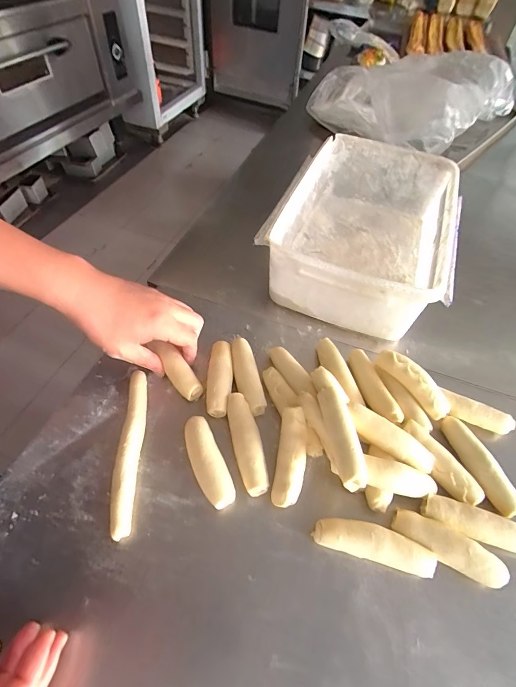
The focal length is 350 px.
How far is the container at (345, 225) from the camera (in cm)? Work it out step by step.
Endpoints: (355, 136), (355, 332)
True span ≈ 31.9 cm
Apparent span = 332 - 136 = 196 px
Depth = focal length · true span / apparent span = 350 · 31.9 / 196 = 57.0 cm
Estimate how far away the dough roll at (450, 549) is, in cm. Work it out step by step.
Endpoints: (393, 517), (509, 580)
True span ≈ 12.6 cm
Apparent span = √((509 - 393)² + (580 - 517)²) = 132 px
Depth = focal length · true span / apparent span = 350 · 12.6 / 132 = 33.4 cm
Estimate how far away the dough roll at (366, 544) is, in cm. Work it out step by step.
Endpoints: (315, 524), (437, 563)
True span ≈ 12.1 cm
Apparent span = √((437 - 315)² + (563 - 524)²) = 128 px
Depth = focal length · true span / apparent span = 350 · 12.1 / 128 = 33.1 cm
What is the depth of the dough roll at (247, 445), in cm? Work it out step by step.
Endpoints: (237, 392), (258, 497)
True span ≈ 11.8 cm
Apparent span = √((258 - 237)² + (497 - 392)²) = 107 px
Depth = focal length · true span / apparent span = 350 · 11.8 / 107 = 38.6 cm
